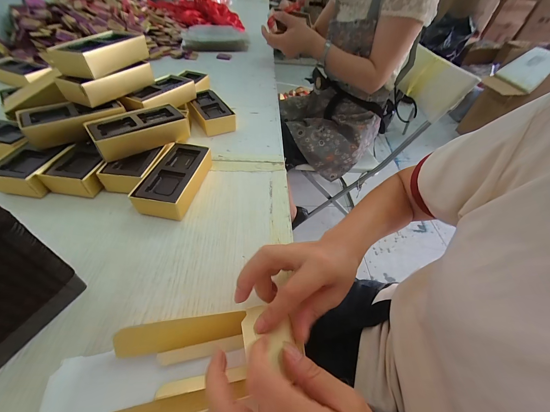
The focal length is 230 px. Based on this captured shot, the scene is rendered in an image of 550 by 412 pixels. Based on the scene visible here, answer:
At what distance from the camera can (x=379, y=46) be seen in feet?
1.98

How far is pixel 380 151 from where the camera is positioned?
176.8 cm

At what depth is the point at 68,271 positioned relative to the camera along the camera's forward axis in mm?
203

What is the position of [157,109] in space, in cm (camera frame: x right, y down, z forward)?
(-17.2, -14.1, 33.7)

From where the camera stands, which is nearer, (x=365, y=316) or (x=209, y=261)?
(x=209, y=261)

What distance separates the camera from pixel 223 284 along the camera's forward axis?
0.778 ft

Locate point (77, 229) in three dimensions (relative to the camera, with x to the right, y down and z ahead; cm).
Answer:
(-23.0, 2.8, 26.8)

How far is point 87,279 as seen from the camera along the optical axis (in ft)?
0.76

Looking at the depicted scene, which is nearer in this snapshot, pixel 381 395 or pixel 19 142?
pixel 381 395

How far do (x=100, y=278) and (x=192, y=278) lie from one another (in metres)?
0.09

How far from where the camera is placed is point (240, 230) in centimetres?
28.1

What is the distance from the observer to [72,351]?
7.60 inches

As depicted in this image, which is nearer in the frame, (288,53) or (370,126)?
(288,53)

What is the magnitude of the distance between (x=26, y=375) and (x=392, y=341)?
366mm

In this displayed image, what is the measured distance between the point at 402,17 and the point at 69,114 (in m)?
0.71

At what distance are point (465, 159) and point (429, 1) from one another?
53.5cm

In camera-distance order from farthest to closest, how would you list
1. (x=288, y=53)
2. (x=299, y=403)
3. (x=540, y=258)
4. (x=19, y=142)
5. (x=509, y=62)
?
1. (x=509, y=62)
2. (x=288, y=53)
3. (x=19, y=142)
4. (x=540, y=258)
5. (x=299, y=403)

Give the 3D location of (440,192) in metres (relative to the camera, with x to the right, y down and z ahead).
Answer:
(0.193, -0.016, 0.271)

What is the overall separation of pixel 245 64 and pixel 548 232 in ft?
2.42

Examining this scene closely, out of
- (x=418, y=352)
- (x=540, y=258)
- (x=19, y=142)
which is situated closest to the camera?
(x=540, y=258)

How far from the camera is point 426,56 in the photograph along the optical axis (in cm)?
83.5

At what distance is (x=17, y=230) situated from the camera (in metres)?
0.16

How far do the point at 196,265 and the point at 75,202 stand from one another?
0.19m
